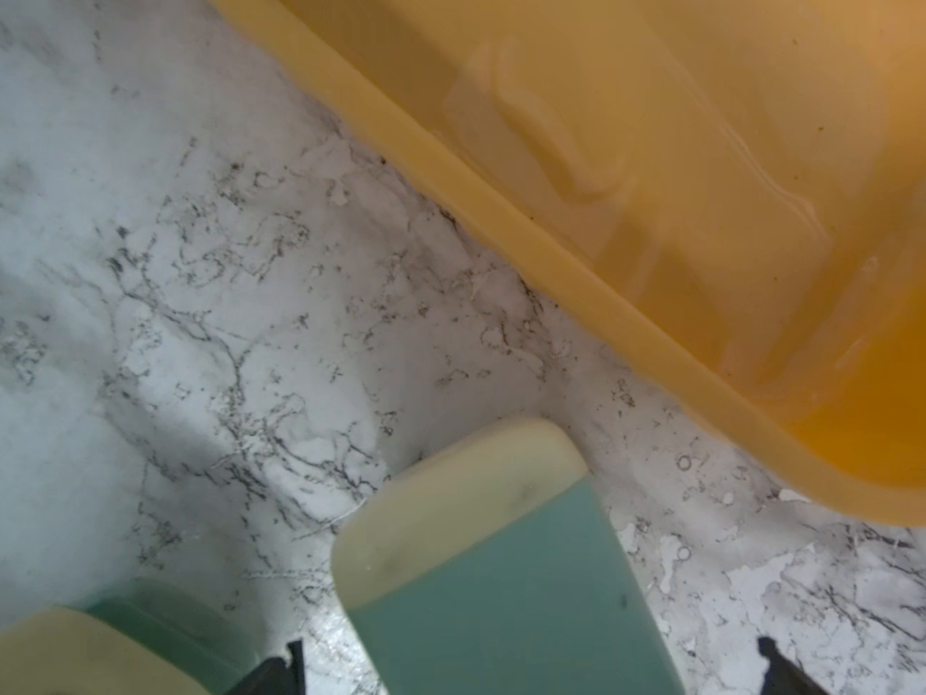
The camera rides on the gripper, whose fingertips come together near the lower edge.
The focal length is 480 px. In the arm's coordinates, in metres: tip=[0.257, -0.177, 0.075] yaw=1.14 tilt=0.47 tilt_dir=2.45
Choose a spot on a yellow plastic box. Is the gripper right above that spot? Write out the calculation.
Yellow plastic box: at (841, 190)
Spot straight below the gripper: (518, 680)
Error right in the image ~ 0.128 m
Error up in the image ~ 0.125 m
Image right, in the arm's axes = (cos(yaw), sin(yaw)) = (cos(1.14), sin(1.14)) = (0.418, 0.909)
Image up, in the arm's axes = (-sin(yaw), cos(yaw)) = (-0.909, 0.418)
Move = error right * image right + error up * image up = 0.128 * (0.418, 0.909) + 0.125 * (-0.909, 0.418) = (-0.060, 0.169) m
Target = tip + move = (0.257, -0.177) + (-0.060, 0.169) = (0.197, -0.008) m
Distance to move = sqrt((-0.060)**2 + 0.169**2) = 0.179 m
Lined up (within 0.02 m)? 0.179 >= 0.02, so no
